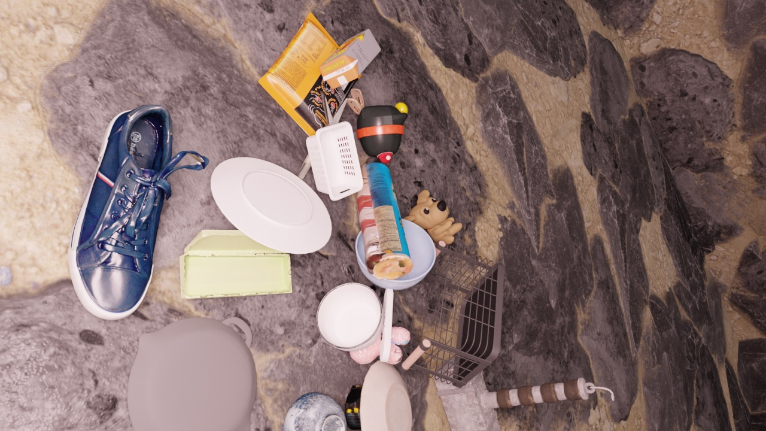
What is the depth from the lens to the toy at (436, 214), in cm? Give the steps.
Edges: (417, 194), (461, 229)
Real span across the line of sight ≈ 11.8 cm
Span in the image = sqrt((461 - 417)^2 + (229 - 194)^2) = 56 px
Focal length ≈ 550 px
Depth = focal length * real span / span in the image = 550 * 11.8 / 56 = 115.9 cm
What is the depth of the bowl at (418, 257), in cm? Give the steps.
Edges: (355, 255), (436, 255)
Real span across the line of sight ≈ 15.3 cm
Span in the image = 436 - 355 = 81 px
Depth = focal length * real span / span in the image = 550 * 15.3 / 81 = 103.9 cm
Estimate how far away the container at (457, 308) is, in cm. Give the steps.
Edges: (450, 246), (451, 384)
Real span across the line of sight ≈ 26.0 cm
Span in the image = sqrt((451 - 450)^2 + (384 - 246)^2) = 138 px
Depth = focal length * real span / span in the image = 550 * 26.0 / 138 = 103.6 cm
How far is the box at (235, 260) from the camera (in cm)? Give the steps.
Edges: (179, 265), (290, 259)
Real span across the line of sight ≈ 17.1 cm
Span in the image = sqrt((290 - 179)^2 + (265 - 259)^2) = 111 px
Depth = focal length * real span / span in the image = 550 * 17.1 / 111 = 84.7 cm
